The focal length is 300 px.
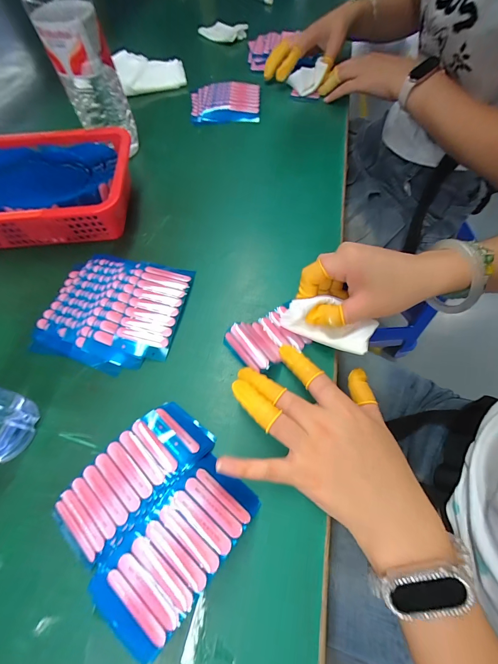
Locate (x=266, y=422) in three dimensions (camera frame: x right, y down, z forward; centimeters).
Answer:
(1.4, 7.0, 22.8)

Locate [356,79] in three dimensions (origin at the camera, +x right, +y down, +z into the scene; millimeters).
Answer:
(175, -411, 480)

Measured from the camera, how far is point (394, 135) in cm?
55.1

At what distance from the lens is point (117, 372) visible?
0.948 feet

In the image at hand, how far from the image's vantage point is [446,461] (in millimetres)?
358

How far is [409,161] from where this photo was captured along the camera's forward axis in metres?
0.548

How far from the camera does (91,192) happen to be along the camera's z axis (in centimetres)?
33.7

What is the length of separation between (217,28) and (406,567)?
3.187ft

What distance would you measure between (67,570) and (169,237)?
0.333 meters

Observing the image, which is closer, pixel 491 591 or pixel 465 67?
pixel 491 591

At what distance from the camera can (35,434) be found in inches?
10.54

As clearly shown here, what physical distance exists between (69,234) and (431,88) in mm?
554

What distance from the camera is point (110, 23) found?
0.997m

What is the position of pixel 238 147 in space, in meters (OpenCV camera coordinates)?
(-0.019, -0.328, 0.525)

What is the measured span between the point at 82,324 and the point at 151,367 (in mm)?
84

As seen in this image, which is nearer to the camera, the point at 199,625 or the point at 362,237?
the point at 199,625

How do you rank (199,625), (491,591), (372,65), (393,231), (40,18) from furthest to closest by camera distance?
(393,231), (372,65), (40,18), (491,591), (199,625)

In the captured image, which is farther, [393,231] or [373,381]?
[393,231]

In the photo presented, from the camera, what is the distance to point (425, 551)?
7.24 inches

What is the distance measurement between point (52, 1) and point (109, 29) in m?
1.035

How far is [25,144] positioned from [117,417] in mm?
360

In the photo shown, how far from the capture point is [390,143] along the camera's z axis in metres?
0.566

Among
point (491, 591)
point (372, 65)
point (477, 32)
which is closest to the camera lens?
point (491, 591)
